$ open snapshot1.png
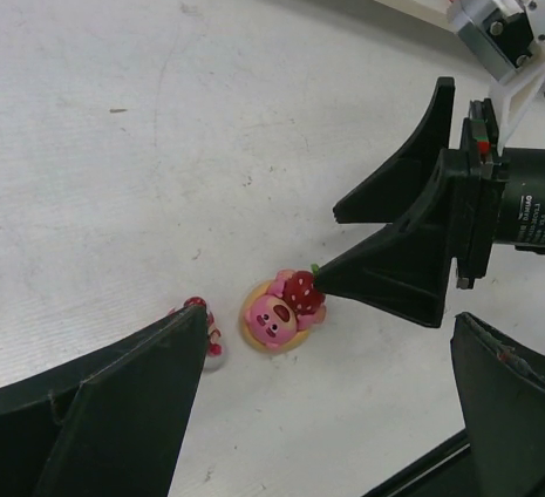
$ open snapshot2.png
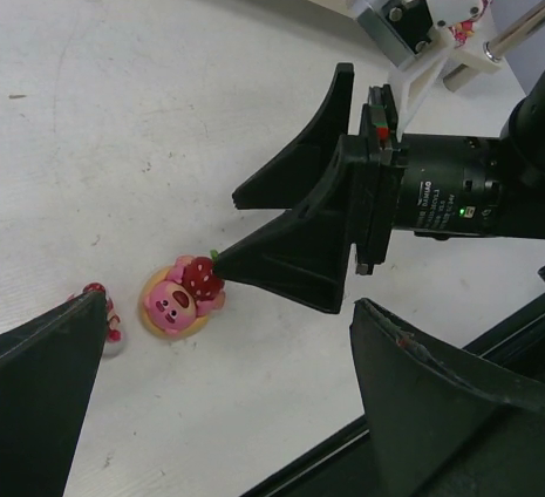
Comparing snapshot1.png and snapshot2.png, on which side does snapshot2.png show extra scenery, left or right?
right
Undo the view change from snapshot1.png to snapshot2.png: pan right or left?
left
